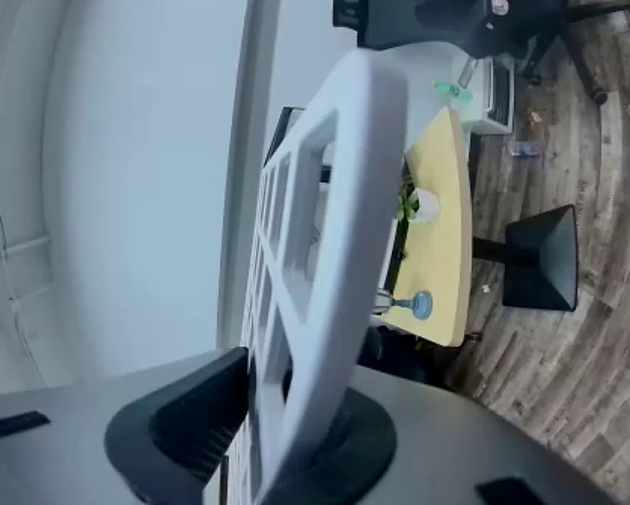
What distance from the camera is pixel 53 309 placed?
1114 mm

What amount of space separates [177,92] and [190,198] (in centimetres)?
60.1

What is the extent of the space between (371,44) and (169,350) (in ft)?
7.130

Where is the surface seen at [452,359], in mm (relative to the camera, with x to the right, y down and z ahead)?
(769, 572, 1157)

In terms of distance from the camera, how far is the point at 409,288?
0.663 m

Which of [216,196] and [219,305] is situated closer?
[216,196]

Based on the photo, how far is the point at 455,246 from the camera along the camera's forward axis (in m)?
0.491

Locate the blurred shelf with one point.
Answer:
(339, 250)

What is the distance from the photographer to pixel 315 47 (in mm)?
992

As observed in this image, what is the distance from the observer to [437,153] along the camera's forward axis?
22.88 inches

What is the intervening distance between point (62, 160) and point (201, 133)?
3.608 feet

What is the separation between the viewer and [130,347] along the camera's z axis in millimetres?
1313

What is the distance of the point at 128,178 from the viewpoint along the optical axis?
985mm

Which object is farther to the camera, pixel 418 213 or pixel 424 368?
pixel 424 368

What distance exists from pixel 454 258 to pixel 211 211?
107.3 centimetres

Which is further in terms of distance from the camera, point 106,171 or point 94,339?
point 94,339

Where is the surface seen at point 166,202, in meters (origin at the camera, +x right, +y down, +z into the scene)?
(-0.808, -0.276, 1.056)

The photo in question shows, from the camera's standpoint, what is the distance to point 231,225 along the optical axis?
122.4 centimetres
